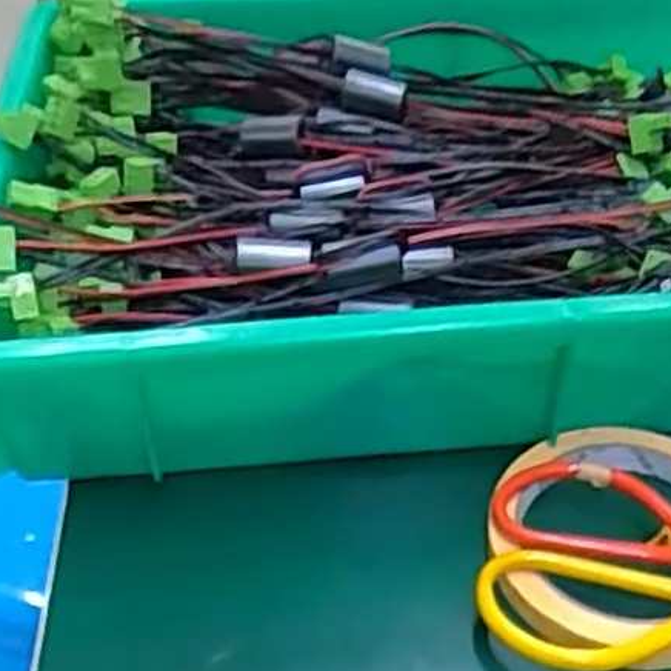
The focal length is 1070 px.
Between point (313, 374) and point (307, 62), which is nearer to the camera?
point (313, 374)

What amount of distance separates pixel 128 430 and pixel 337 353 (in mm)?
81

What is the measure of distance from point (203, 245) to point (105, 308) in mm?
44

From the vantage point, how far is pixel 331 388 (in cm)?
37.7

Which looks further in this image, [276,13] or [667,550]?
[276,13]

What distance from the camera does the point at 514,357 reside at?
14.70 inches

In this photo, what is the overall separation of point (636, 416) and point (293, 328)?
0.472 ft

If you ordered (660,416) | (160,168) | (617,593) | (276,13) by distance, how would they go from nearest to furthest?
1. (617,593)
2. (660,416)
3. (160,168)
4. (276,13)

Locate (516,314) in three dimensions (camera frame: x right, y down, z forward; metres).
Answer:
(0.061, -0.007, 0.357)

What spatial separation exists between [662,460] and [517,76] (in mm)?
248

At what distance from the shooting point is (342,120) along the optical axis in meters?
0.49

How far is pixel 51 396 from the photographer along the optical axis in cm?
36.0

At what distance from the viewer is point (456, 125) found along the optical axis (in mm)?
488

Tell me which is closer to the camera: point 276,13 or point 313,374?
point 313,374

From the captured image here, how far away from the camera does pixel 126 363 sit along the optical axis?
351 mm

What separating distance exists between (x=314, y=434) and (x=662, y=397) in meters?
0.13

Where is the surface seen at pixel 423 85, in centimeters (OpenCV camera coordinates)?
(4.2, -11.7, 50.2)

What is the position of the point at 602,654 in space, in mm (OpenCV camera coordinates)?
(82, 99, 326)

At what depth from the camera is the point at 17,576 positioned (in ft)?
2.54

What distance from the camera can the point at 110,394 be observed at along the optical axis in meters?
0.36

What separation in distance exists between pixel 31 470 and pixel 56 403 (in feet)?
0.16

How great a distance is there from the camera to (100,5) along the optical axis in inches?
19.12

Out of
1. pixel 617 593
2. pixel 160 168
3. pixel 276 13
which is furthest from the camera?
pixel 276 13
